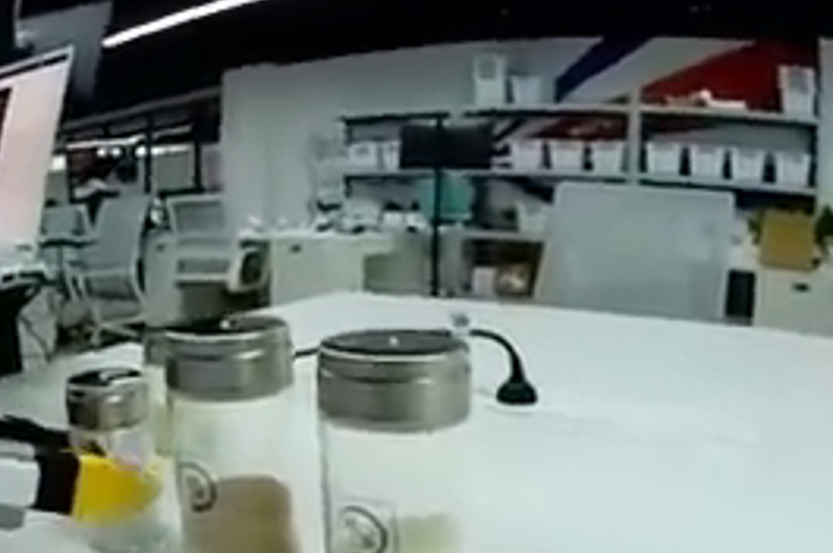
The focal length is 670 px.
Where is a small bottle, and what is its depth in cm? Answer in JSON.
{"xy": [394, 384], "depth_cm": 21.2}
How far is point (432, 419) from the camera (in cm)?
21.7
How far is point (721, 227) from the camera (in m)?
1.373
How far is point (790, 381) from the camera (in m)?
0.678
